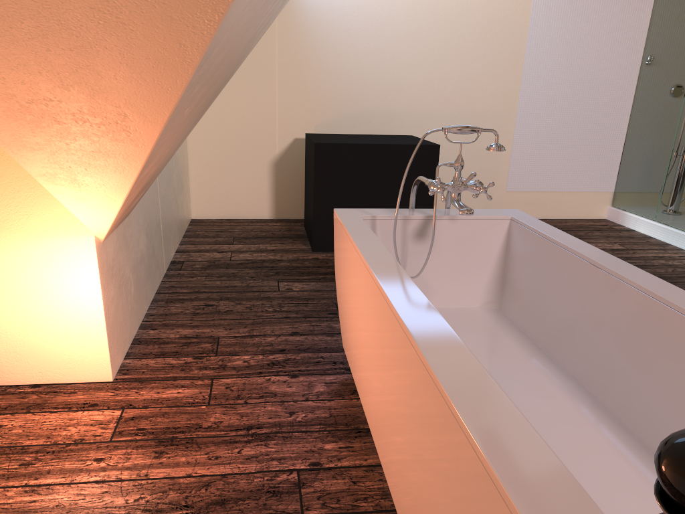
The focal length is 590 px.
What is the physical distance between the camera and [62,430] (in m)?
2.03

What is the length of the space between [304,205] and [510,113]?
6.58 ft

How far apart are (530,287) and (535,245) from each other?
0.16 m

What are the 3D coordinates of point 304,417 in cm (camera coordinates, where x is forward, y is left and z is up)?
(215, 14, -50)

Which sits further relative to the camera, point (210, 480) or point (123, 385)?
point (123, 385)

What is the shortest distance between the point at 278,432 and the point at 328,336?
83 cm

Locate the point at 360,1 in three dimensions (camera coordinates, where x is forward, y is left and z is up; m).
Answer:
(4.77, -0.14, 2.24)

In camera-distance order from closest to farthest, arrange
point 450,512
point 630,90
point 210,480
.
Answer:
point 450,512 → point 210,480 → point 630,90

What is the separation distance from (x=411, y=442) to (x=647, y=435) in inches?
27.1

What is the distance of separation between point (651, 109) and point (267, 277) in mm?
3698

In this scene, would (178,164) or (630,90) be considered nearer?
(178,164)

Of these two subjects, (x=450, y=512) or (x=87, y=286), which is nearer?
(x=450, y=512)

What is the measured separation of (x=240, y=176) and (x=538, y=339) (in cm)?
355

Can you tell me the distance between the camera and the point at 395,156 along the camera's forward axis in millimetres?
4080

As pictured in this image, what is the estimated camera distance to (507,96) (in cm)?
516

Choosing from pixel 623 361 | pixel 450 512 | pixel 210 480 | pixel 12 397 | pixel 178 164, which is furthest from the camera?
pixel 178 164

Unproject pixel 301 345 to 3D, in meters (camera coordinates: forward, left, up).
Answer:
(2.73, 0.19, -0.30)

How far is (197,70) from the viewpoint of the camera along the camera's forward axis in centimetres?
109

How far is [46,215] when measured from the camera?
2.08m

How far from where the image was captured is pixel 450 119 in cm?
516

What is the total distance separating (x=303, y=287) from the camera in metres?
3.50

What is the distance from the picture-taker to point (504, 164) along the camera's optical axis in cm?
536

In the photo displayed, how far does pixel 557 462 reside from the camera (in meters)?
0.82
